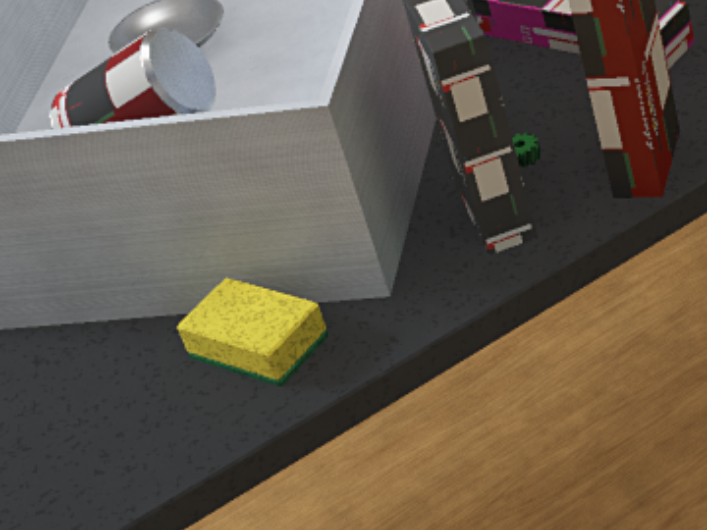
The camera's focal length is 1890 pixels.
Find the depth of the surface at <313, 183>. Answer: ~1.32 m
Compare the depth of the surface at <385, 413> and the surface at <303, 352>; which is closer to the camera? Answer: the surface at <303, 352>
Depth to the surface at <419, 116>, please. Answer: ~1.49 m
What's the as-the-crow-flies distance from the surface at <303, 352> to the surface at <419, 116>? Answer: ~0.25 m
Estimate the distance between the camera and the surface at <177, 264>. Answer: ~1.39 m
How far is the surface at <171, 307> from where the picture was taken? Answer: ~1.42 m
I'd like the distance from the camera to the surface at <69, 338>. Answer: ~1.43 m
Between the surface at <313, 183> and the surface at <385, 413>, what's the distance? Answer: ~1.14 m
